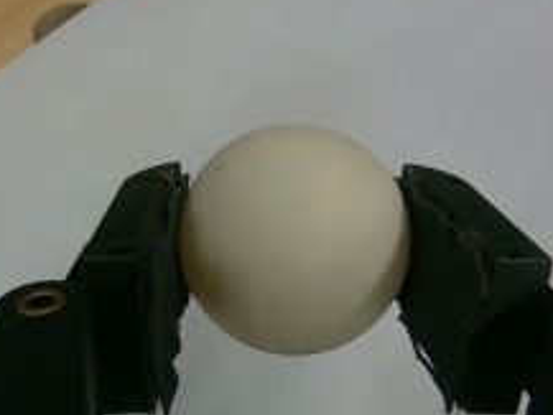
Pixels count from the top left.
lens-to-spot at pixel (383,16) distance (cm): 33.4
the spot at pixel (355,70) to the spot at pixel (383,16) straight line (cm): 4.9
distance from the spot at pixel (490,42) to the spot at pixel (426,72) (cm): 4.9
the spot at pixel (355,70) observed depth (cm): 31.1
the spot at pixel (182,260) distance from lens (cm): 9.2
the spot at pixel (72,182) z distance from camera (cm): 26.1
